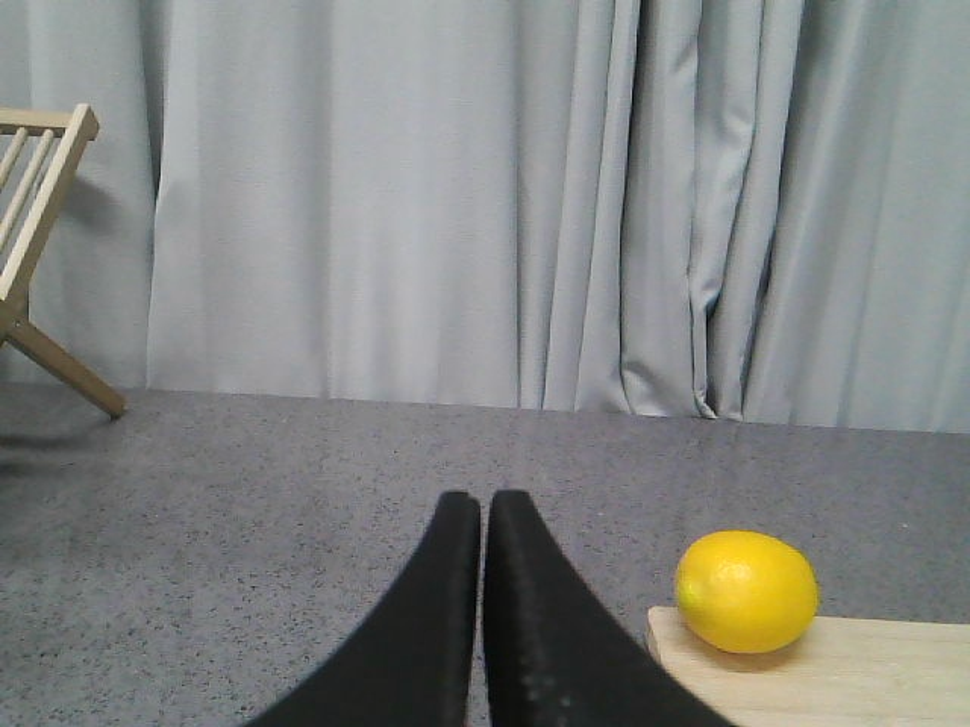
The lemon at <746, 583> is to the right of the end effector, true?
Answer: Yes.
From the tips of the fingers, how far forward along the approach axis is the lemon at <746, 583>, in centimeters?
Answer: 22.8 centimeters.
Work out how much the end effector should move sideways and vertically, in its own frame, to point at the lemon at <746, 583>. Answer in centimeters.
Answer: 14.2 centimeters right, then 19.2 centimeters down.
